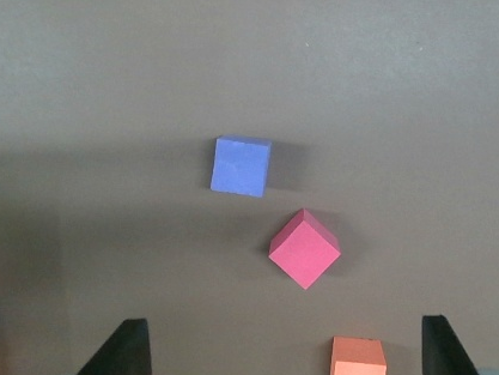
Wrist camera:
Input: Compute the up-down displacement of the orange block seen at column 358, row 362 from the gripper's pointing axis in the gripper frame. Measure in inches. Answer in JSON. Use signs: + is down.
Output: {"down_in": 9.2}
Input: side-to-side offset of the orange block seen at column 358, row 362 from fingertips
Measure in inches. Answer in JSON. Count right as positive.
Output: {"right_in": 2.5}
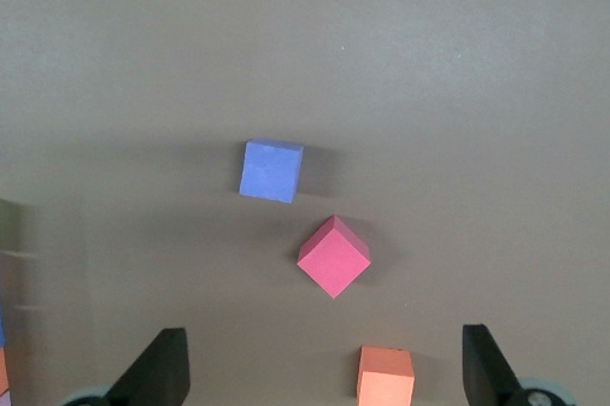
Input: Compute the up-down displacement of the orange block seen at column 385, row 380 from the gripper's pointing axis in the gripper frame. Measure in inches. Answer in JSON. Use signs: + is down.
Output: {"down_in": 9.4}
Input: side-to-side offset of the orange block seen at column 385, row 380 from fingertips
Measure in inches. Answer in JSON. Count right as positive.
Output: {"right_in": 1.8}
